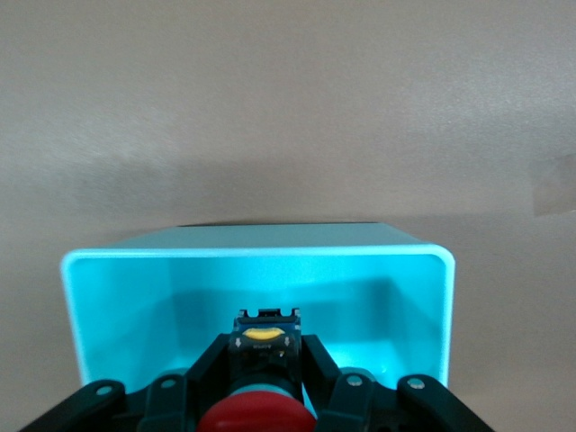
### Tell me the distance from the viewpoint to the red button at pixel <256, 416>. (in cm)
Seen from the camera, the red button at pixel <256, 416> lies at a depth of 9.7 centimeters.

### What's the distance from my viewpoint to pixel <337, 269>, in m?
From the viewpoint of this photo, pixel <337, 269> is 0.199 meters away.

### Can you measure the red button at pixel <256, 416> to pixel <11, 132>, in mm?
The actual distance between the red button at pixel <256, 416> and pixel <11, 132> is close to 210 millimeters.

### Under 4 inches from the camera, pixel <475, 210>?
no

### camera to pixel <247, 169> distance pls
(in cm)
The distance between the lens and pixel <247, 169> is 19.2 centimeters.

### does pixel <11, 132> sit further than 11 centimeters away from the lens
yes

